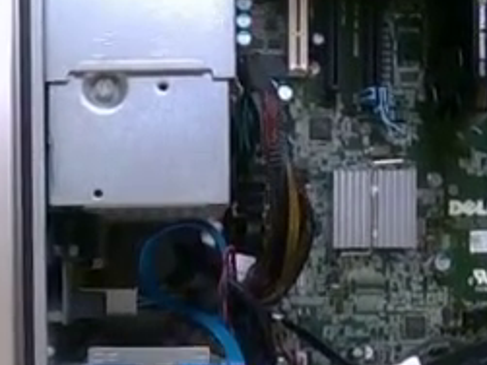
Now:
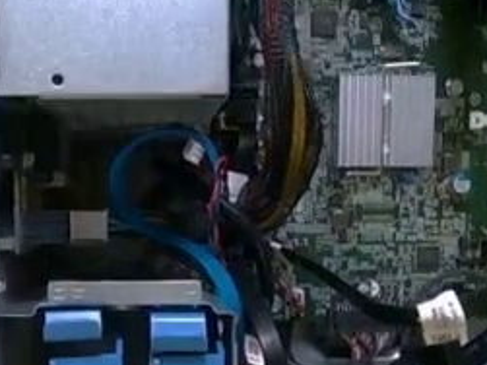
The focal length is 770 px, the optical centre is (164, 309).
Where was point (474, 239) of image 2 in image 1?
[455, 310]
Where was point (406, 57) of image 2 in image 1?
[391, 155]
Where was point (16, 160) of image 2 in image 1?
[64, 250]
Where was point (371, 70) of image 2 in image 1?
[361, 167]
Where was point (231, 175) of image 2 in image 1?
[240, 258]
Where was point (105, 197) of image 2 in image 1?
[135, 277]
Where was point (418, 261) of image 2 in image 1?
[406, 328]
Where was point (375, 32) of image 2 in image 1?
[364, 134]
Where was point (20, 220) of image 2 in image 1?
[67, 297]
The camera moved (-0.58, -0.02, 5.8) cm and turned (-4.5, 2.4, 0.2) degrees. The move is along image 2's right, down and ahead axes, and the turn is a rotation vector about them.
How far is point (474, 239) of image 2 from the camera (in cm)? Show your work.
Same point in image 1: (455, 310)
Lens distortion: small
Corrected for the turn = (455, 310) rotated by (4.5, -2.4, -0.2) degrees = (419, 249)
Shift in x = 419 - 474 = -55 px
Pixels from centre = 419 - 164 = 255 px
Depth = (focal length * move right - pixels from centre * move ahead) / shift = (770 * (-0.58) - 255 * 5.8) / (-55) = (-446.6 - 1479) / (-55) = -1925.6 / (-55) = 35.0 cm
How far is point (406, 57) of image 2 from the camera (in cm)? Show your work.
Same point in image 1: (391, 155)
Lens distortion: small
Corrected for the turn = (391, 155) rotated by (4.5, -2.4, -0.2) degrees = (360, 92)
Shift in x = 360 - 406 = -46 px
Pixels from centre = 360 - 164 = 196 px
Depth = (focal length * move right - pixels from centre * move ahead) / shift = (770 * (-0.58) - 196 * 5.8) / (-46) = (-446.6 - 1136.8) / (-46) = -1583.4 / (-46) = 34.4 cm
